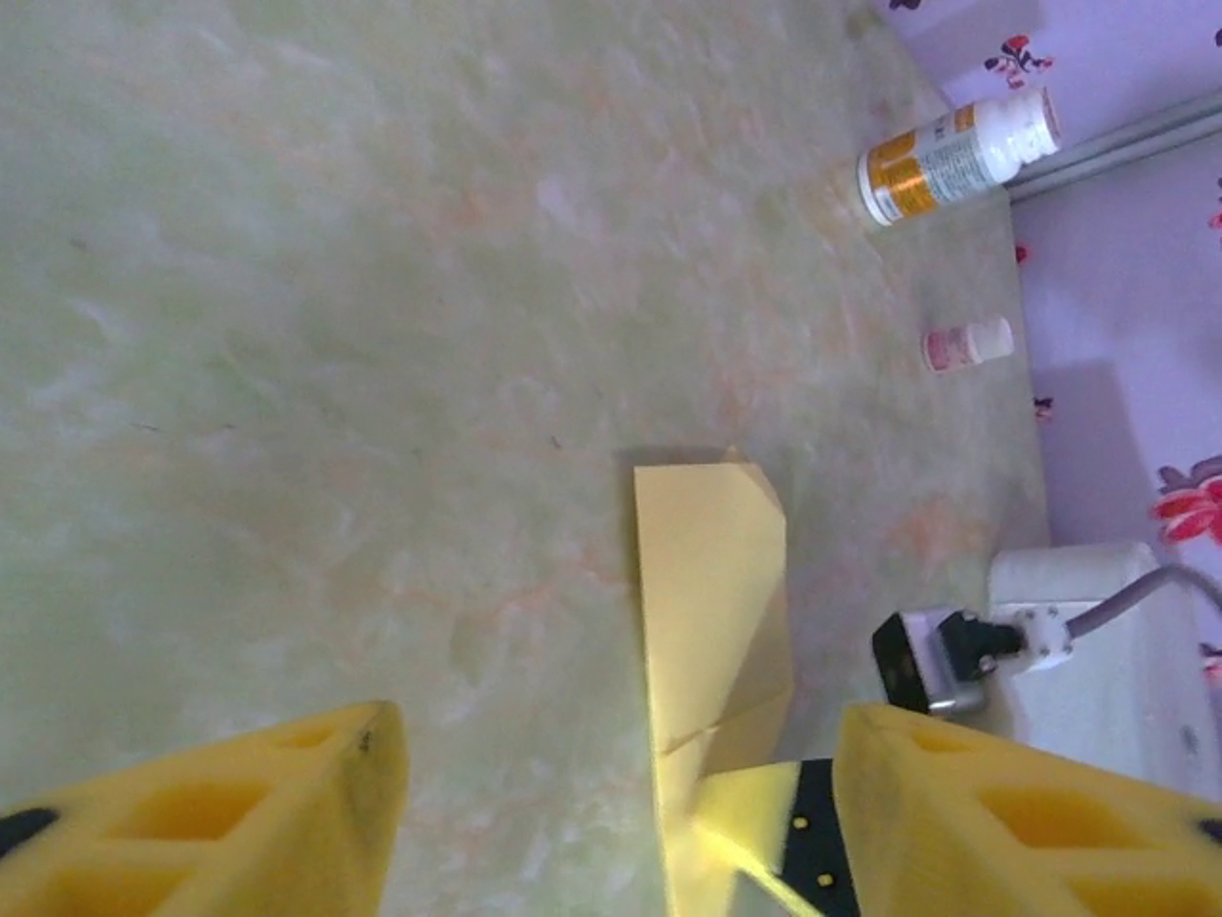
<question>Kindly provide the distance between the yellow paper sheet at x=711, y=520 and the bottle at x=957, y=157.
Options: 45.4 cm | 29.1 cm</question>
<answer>29.1 cm</answer>
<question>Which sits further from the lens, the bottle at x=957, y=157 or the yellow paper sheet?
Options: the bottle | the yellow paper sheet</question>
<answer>the bottle</answer>
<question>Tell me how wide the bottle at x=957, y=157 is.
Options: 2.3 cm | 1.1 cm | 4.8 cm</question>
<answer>4.8 cm</answer>
